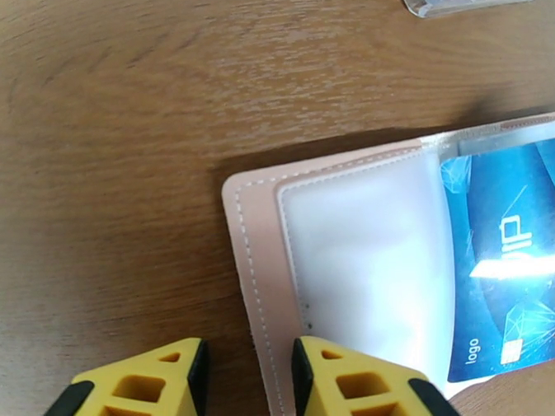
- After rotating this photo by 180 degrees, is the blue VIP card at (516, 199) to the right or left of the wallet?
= left
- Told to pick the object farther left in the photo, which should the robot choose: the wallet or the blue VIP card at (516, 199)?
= the wallet
